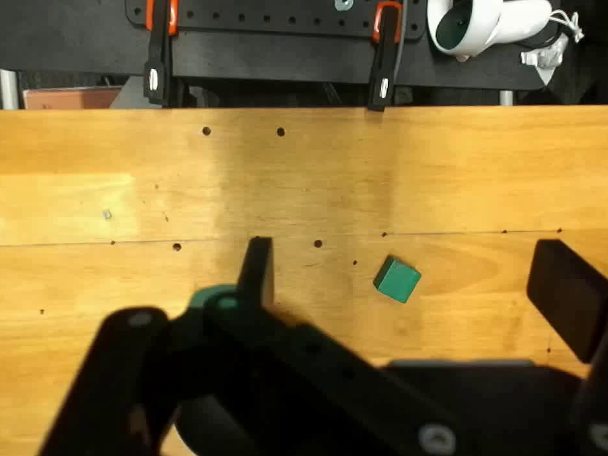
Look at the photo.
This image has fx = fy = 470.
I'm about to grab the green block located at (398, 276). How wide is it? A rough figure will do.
5cm.
